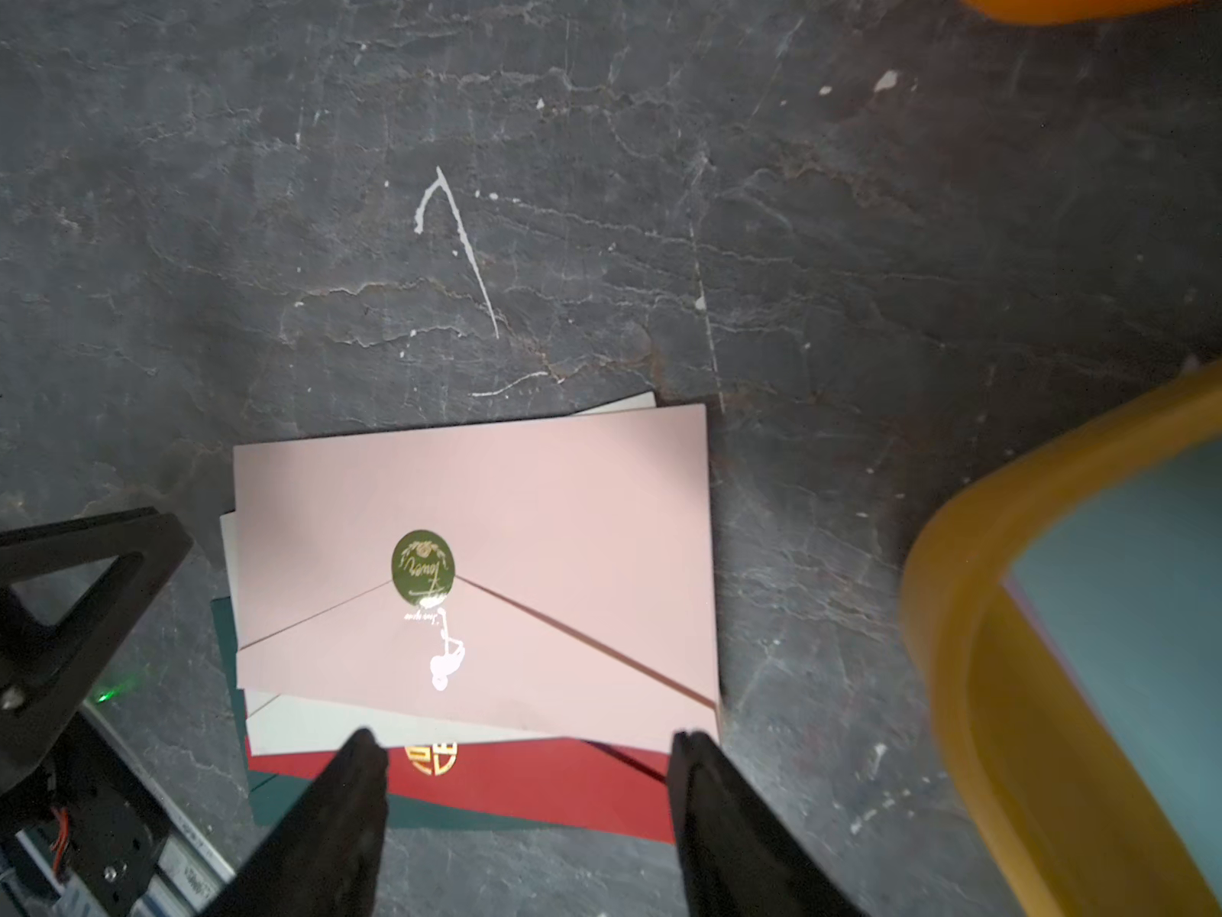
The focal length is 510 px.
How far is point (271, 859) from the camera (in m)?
0.067
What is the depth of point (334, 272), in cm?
22.3
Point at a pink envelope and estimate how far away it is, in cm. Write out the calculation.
Pixel: (504, 491)
Opposite edges: (465, 427), (480, 723)
Apparent size = sqrt((480 - 465)^2 + (723 - 427)^2) = 296 px
Actual size ≈ 11.3 cm
Depth = focal length * actual size / apparent size = 510 * 11.3 / 296 = 19.5 cm
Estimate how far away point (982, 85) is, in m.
0.144
